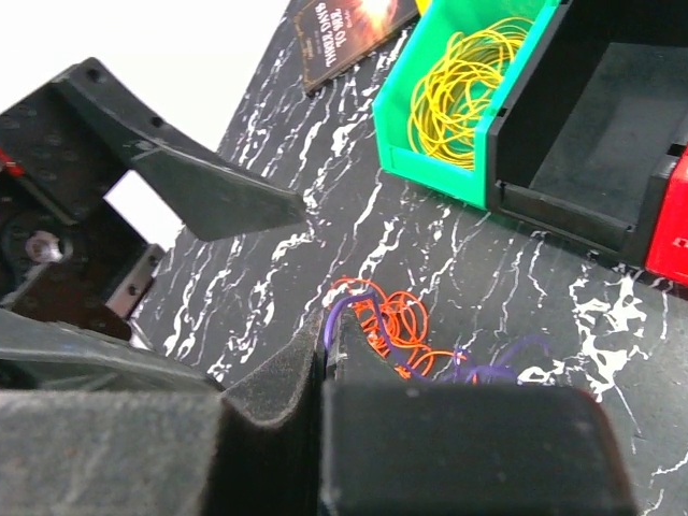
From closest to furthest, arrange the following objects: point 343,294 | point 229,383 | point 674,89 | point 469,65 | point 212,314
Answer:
point 674,89 → point 469,65 → point 343,294 → point 229,383 → point 212,314

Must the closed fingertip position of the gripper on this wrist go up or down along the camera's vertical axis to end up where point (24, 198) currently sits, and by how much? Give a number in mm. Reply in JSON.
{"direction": "up", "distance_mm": 44}

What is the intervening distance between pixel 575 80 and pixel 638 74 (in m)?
0.045

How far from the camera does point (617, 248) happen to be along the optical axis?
28.9 cm

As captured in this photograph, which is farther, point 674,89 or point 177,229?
point 177,229

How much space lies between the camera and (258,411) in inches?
2.68

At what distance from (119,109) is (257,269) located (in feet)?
1.202

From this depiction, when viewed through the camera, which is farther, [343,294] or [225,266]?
[225,266]

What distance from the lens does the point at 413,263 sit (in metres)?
0.429

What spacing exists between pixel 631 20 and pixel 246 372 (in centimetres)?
48.1

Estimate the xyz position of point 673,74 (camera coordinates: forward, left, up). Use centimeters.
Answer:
(33.2, -24.1, 13.4)

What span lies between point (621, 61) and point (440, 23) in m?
0.156

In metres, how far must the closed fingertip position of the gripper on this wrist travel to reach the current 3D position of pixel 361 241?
0.330

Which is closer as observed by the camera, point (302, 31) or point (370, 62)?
point (370, 62)

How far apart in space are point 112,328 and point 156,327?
49.6 cm

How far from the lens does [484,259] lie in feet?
1.260

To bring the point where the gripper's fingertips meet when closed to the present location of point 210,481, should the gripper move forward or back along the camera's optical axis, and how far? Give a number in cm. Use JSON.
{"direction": "back", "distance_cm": 11.2}

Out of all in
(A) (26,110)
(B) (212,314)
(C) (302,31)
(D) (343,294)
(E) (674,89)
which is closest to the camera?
(A) (26,110)

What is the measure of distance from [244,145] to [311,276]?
0.273 m

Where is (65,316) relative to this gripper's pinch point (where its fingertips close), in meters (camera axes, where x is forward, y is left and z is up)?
(0.045, 0.111, -0.005)

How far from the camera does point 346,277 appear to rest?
0.474m

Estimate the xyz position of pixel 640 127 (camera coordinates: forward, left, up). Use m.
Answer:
(0.336, -0.218, 0.096)

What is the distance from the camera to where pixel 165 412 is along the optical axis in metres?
0.033

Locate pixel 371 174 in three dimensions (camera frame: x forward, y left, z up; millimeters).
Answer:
(498, -30, 89)

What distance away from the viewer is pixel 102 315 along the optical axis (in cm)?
20.9

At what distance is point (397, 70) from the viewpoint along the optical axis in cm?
40.4

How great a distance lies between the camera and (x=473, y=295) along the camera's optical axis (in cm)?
38.1
